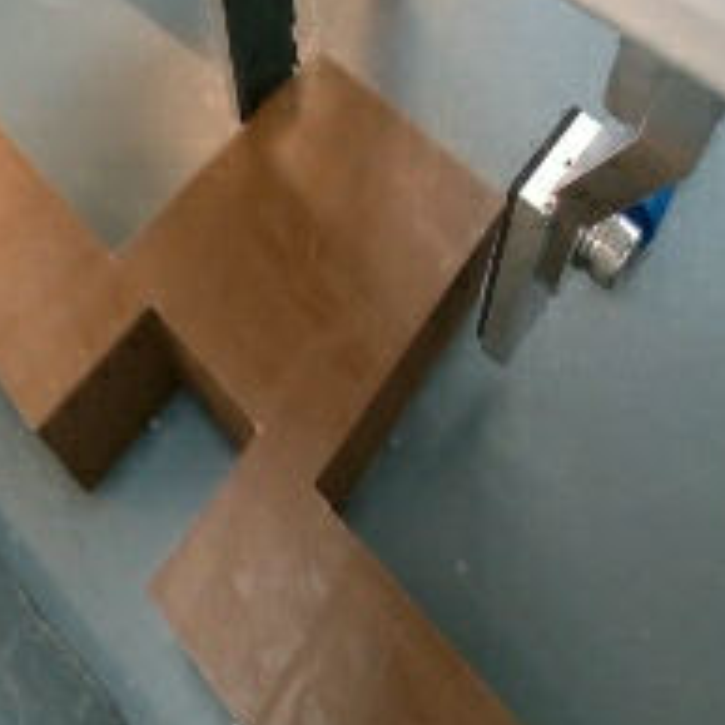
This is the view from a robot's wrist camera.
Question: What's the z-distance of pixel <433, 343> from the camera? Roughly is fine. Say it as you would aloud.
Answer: fourteen centimetres

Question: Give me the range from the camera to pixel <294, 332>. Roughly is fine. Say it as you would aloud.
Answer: twelve centimetres

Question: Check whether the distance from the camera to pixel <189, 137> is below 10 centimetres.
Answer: no

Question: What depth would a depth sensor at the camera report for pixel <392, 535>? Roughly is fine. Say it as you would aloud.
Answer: fourteen centimetres

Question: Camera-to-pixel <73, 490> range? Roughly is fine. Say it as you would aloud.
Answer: fourteen centimetres

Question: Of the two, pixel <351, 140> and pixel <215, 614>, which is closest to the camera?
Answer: pixel <215, 614>

